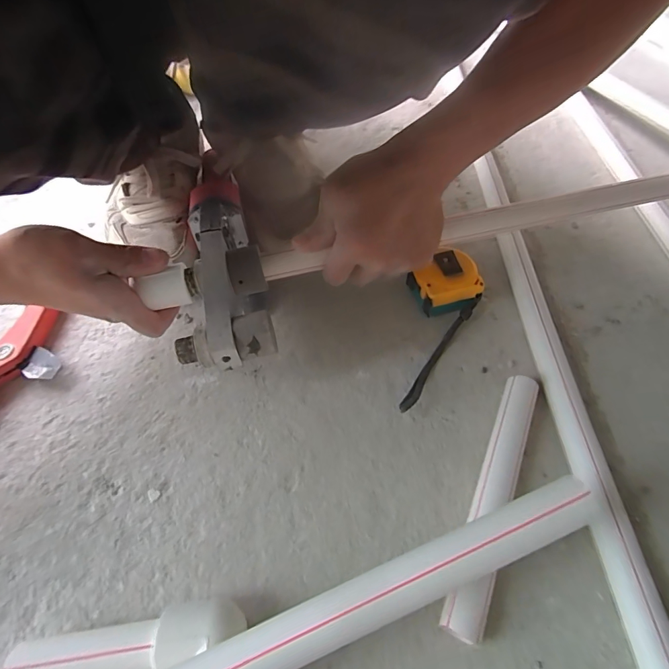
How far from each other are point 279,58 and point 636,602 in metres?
0.37

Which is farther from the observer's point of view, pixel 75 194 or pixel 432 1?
pixel 75 194

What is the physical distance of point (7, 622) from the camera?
0.26 m

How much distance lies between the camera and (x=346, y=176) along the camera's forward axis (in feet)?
1.01

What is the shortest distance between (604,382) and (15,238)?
0.49 m

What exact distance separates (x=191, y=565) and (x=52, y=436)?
170mm

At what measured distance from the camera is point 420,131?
11.87 inches

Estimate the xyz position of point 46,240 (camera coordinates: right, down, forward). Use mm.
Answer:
(-210, -68, 285)

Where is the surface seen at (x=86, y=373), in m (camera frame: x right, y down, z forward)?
(-0.234, 0.036, 0.369)

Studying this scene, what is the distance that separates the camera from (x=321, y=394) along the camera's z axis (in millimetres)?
353

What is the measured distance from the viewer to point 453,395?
35.2 centimetres

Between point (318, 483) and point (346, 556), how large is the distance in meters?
0.06

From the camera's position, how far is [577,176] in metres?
0.56

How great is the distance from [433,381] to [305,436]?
12.6cm

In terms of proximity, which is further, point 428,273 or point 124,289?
point 428,273

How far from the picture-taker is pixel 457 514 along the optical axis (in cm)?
29.3

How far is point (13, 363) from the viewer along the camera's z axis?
1.174ft

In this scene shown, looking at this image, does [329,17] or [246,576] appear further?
[246,576]

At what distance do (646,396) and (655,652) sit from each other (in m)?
0.20

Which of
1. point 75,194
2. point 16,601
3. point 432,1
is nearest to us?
point 432,1

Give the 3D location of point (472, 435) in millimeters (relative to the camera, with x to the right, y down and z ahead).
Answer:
(116, 85, 329)

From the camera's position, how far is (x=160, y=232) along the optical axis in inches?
16.18

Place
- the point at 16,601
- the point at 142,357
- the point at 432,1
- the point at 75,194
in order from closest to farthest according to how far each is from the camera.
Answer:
the point at 432,1 → the point at 16,601 → the point at 142,357 → the point at 75,194
